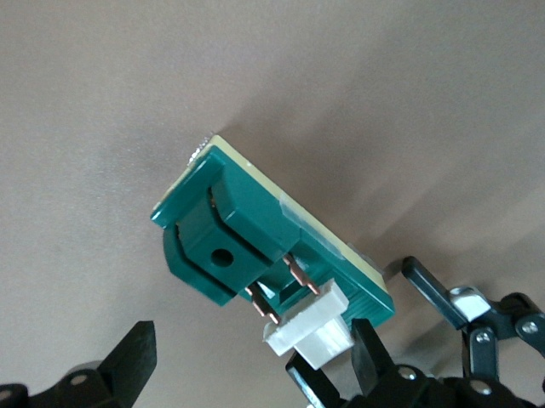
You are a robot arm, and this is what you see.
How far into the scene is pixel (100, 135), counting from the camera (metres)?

0.150

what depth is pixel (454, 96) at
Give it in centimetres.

14.2

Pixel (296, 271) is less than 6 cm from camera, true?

No.

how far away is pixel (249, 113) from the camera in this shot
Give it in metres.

0.146

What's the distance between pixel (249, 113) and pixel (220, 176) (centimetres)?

3.6

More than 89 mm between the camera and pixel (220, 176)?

Yes.

